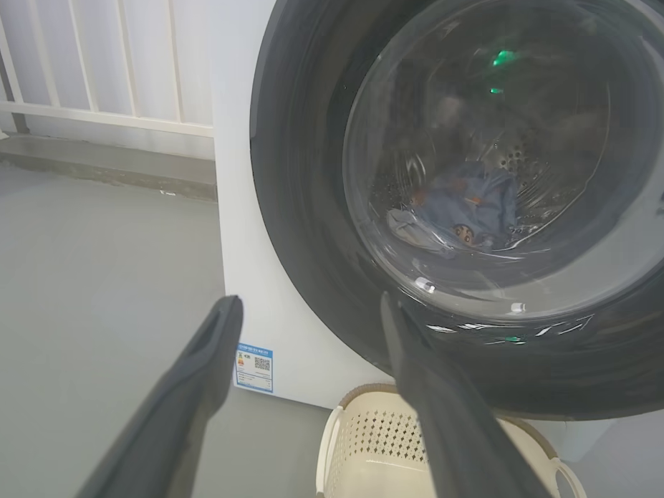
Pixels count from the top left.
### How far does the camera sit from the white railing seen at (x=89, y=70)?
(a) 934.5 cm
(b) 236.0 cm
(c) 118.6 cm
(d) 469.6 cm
(c)

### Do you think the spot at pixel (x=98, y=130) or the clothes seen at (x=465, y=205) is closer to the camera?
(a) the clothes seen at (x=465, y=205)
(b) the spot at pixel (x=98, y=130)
(a)

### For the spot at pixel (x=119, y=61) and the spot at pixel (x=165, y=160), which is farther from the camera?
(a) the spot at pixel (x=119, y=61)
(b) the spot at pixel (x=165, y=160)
(b)

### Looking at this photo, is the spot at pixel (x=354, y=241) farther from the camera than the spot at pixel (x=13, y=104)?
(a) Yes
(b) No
(b)

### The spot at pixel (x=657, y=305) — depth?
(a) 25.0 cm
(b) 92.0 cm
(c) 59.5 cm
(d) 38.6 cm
(d)

